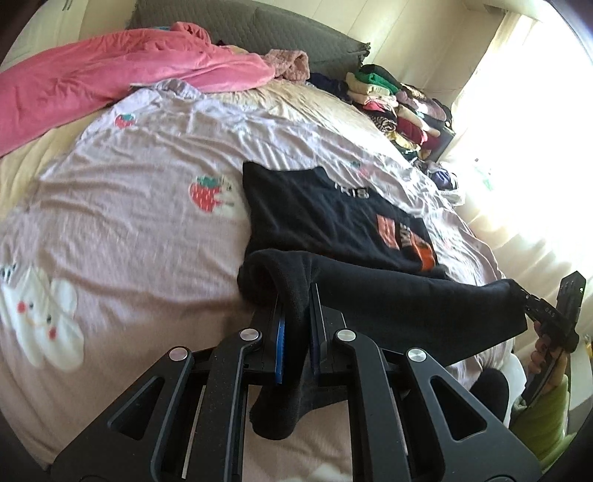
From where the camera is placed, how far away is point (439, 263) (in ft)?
1.373

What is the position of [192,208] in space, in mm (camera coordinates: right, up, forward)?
(-130, 35, 266)

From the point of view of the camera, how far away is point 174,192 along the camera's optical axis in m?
0.269

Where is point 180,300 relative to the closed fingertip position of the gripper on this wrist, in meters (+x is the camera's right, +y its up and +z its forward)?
(-0.103, -0.023, 0.050)

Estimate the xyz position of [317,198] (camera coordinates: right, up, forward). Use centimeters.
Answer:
(3.2, 5.7, 34.4)

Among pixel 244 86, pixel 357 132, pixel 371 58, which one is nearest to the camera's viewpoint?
pixel 244 86

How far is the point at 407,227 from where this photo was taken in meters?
0.405

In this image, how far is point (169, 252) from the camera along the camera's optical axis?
0.707 ft

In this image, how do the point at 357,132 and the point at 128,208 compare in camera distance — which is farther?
the point at 357,132

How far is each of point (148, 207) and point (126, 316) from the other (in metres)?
0.143

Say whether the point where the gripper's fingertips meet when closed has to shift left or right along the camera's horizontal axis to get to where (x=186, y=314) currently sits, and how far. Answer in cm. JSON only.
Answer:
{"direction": "left", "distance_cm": 9.6}

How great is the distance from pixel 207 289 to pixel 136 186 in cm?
17.9

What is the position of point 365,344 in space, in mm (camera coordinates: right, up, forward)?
(24, -37, 69)

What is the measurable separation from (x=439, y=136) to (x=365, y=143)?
1396mm

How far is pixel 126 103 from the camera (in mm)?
361

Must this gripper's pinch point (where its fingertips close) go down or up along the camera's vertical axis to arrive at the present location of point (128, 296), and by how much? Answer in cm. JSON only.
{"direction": "down", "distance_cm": 2.0}

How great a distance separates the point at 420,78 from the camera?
76.55 inches

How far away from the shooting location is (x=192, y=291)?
0.635 feet

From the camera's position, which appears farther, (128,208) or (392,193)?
(392,193)

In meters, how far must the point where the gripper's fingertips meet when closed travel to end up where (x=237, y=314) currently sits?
0.090

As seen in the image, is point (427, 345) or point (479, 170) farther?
point (479, 170)

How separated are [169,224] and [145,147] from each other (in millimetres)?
189

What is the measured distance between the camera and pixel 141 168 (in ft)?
0.876

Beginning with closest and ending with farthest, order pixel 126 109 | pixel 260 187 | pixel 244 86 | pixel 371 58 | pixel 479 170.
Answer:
pixel 260 187, pixel 126 109, pixel 244 86, pixel 479 170, pixel 371 58

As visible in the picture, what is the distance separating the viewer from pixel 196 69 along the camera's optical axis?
578 millimetres

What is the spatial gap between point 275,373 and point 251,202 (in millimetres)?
257

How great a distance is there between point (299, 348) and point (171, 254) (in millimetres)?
184
